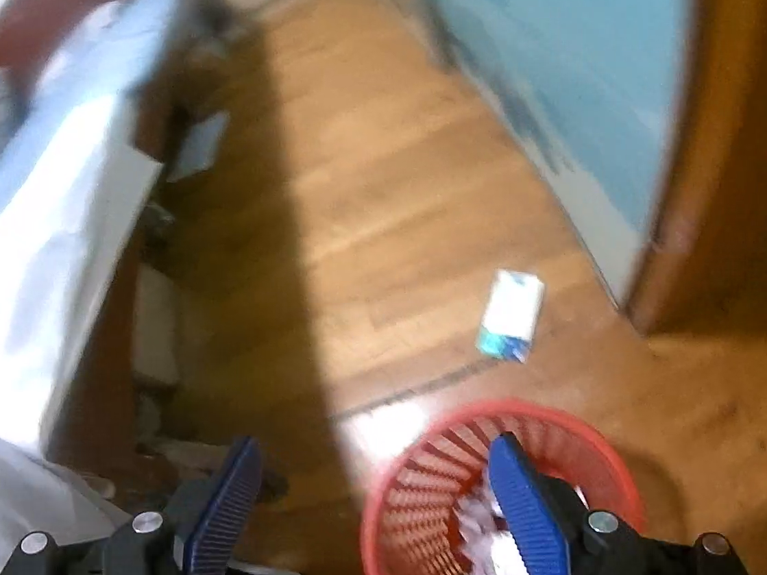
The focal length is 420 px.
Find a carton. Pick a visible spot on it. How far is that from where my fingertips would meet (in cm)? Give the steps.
Where the fingertips would meet: pixel (377, 449), depth ≈ 12.9 cm
Carton: pixel (512, 312), depth ≈ 69.7 cm
Forward = object depth - fingertip depth = 69.7 - 12.9 = 56.8 cm
Right of the fingertips ≈ 23.5 cm
Down from the fingertips ≈ -7.2 cm
Distance = sqrt(forward^2 + right^2 + down^2) = sqrt(56.8^2 + 23.5^2 + (-7.2)^2) = 61.9 cm
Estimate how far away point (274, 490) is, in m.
0.73
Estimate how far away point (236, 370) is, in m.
0.88
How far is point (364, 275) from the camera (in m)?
0.82
